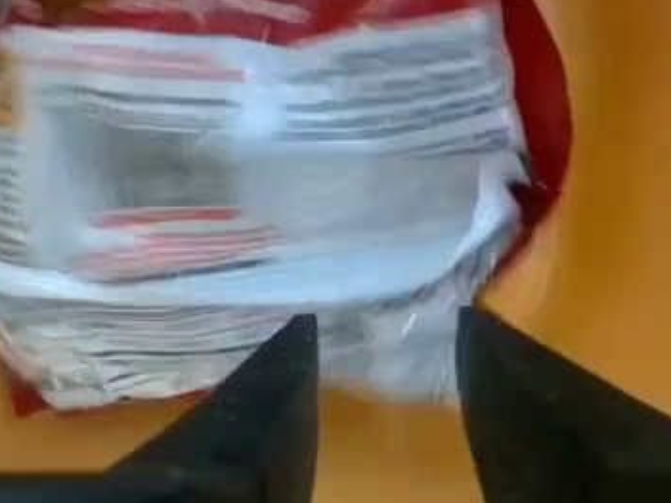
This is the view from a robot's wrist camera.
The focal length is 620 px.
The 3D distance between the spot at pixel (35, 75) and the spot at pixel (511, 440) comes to 0.098 metres.
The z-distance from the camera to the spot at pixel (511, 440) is 0.082 metres.
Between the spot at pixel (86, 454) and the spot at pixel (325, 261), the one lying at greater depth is the spot at pixel (86, 454).
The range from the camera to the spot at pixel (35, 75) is 0.108 metres.
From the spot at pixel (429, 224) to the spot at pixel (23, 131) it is 0.079 metres.
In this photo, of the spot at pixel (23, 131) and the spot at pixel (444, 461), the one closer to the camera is the spot at pixel (23, 131).
